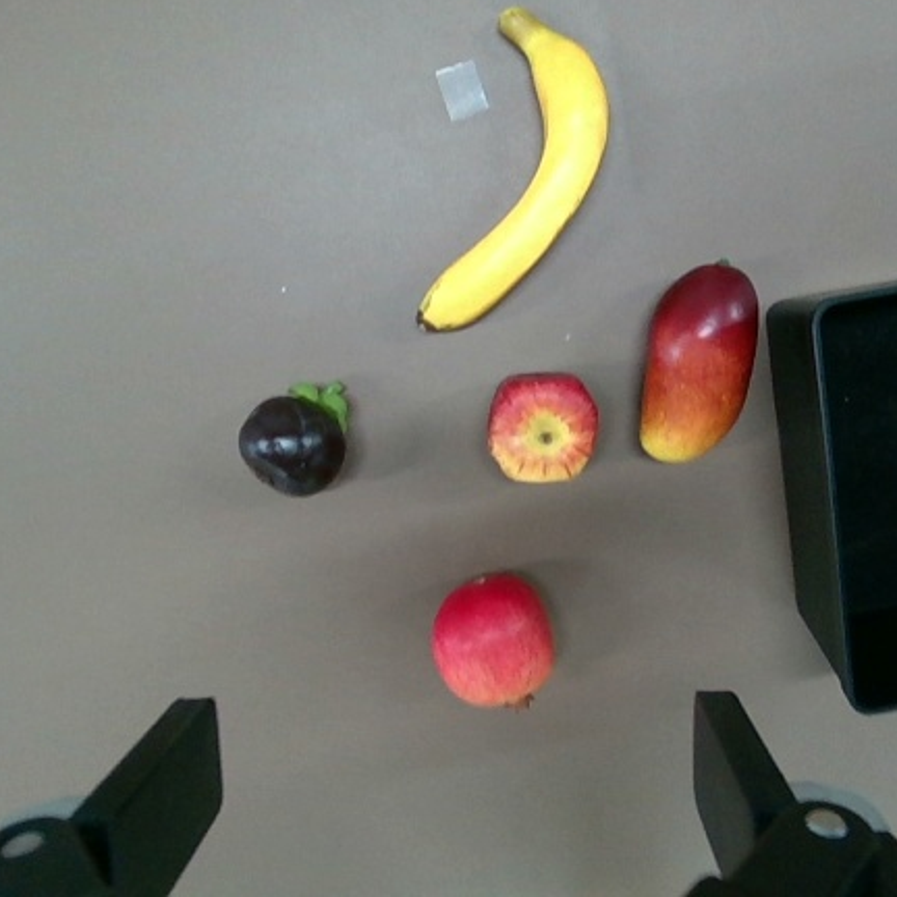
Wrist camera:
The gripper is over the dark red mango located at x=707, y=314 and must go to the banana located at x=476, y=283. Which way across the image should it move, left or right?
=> left
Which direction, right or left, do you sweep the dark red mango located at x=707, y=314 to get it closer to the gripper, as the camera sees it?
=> left
